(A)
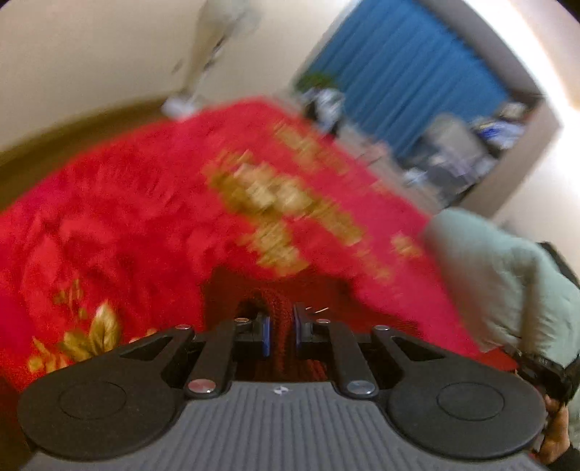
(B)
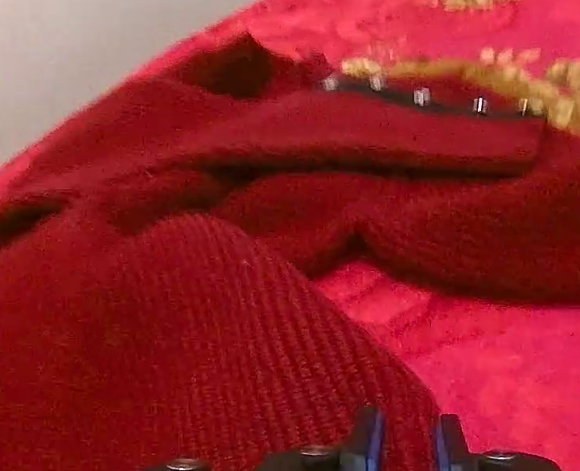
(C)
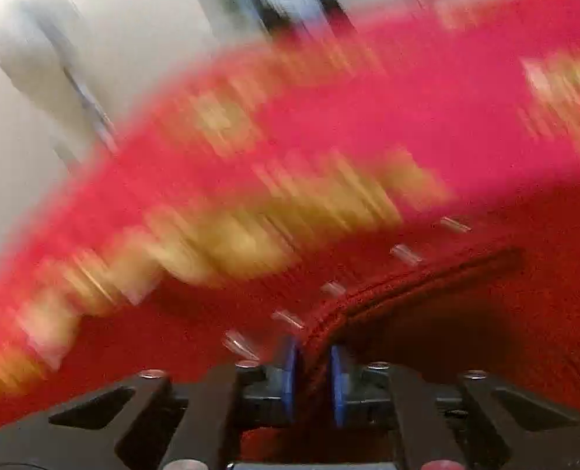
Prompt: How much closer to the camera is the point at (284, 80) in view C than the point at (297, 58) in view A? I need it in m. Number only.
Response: 0.88

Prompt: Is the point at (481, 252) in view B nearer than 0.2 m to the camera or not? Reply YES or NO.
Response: NO

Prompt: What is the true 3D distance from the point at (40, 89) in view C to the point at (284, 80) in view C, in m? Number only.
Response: 1.44

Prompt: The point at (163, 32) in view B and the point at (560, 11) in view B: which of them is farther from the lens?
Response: point at (163, 32) in view B

